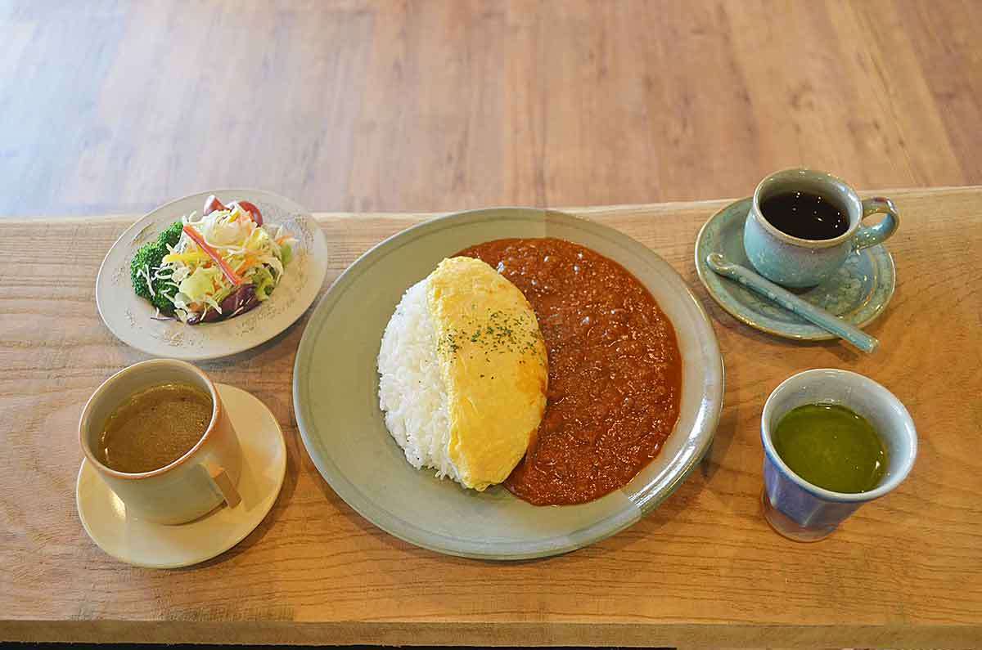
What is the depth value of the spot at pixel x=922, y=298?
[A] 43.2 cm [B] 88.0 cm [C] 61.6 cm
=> [B]
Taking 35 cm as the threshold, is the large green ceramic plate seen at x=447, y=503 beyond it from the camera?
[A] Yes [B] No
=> [A]
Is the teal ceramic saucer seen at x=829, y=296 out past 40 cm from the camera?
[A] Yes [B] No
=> [A]
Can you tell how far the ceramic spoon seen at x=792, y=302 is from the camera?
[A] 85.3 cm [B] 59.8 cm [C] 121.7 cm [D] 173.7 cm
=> [A]
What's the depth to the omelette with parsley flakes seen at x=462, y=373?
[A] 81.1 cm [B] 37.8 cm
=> [A]
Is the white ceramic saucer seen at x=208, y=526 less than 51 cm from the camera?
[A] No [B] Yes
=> [A]
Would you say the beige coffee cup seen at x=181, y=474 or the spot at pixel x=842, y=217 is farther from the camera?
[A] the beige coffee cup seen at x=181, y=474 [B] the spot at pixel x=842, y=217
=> [B]
